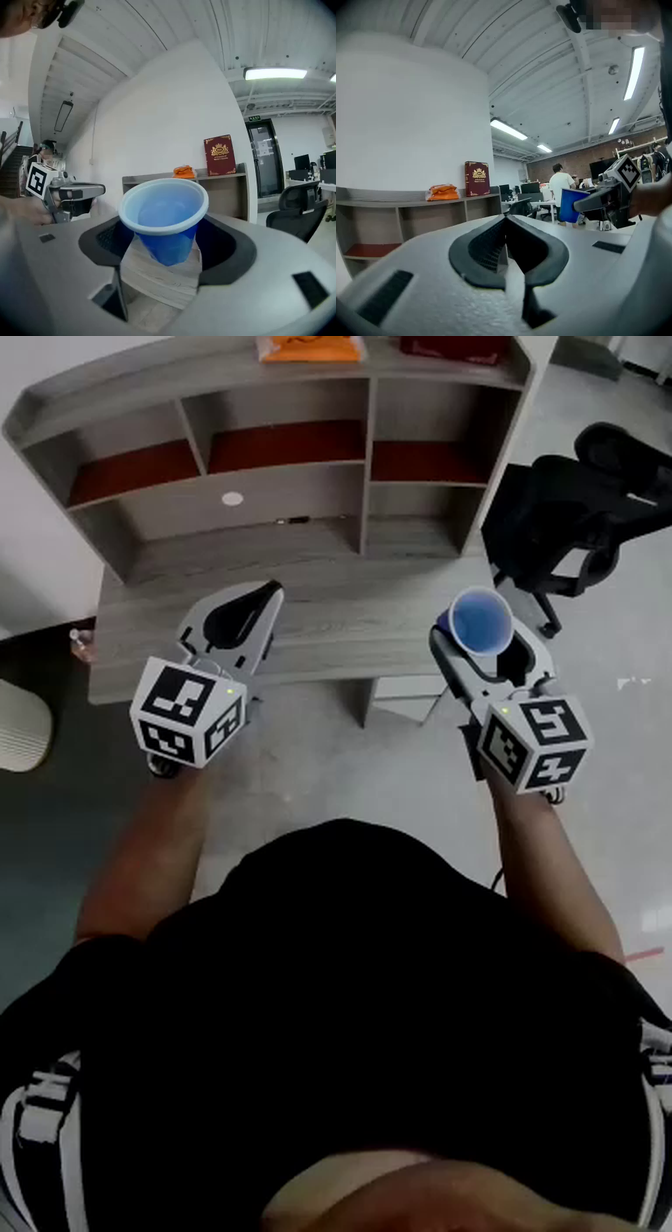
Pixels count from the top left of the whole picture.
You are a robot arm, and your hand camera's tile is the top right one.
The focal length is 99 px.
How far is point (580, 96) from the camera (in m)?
1.61
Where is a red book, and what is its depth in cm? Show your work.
Position in the image: (476, 179)
Endpoints: (477, 162), (477, 195)
Apparent size = 195 - 162 = 33 px
True size ~ 21.9 cm
Depth = focal length * true size / apparent size = 99 * 21.9 / 33 = 65.7 cm
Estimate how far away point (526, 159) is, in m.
4.67
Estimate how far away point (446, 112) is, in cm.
61.1
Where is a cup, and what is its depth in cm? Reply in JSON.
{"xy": [566, 206], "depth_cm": 19.5}
